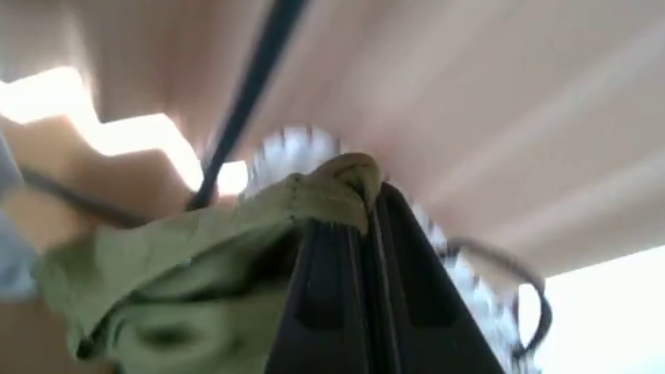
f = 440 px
1. If you stretched a string from pixel <152, 163> straight to pixel <110, 210>, how long would it be? I need it in inches.
4.8
2. Depth to pixel <34, 358>, please. I need it in inches.
25.7
3. What is the distance between the camera and pixel <169, 81>? I need it in inches.
30.2
4. Tell me how far into the scene pixel <152, 163> sits, measured from the camera. I need it in inches.
32.9
5. From where this photo was taken, how far away is pixel <110, 111>? I need it in inches.
32.6
6. the depth at pixel <125, 132>? I need it in inches.
32.5
7. Measure how far pixel <110, 111> and pixel <111, 114> are from each other. I need it in inches.
0.3
